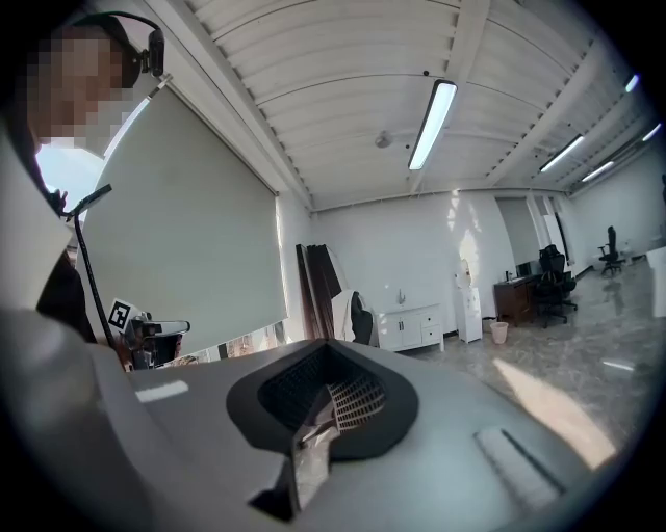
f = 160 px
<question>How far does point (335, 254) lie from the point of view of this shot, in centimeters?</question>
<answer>Approx. 294.5 centimeters</answer>
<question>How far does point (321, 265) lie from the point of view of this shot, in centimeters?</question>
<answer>Approx. 202.2 centimeters</answer>
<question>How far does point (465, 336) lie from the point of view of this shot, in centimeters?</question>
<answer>Approx. 192.3 centimeters</answer>
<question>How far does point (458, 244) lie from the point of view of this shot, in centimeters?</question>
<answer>Approx. 249.5 centimeters</answer>
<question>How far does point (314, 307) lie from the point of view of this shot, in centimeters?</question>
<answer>Approx. 185.4 centimeters</answer>
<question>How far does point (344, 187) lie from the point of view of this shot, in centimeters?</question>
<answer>Approx. 267.8 centimeters</answer>
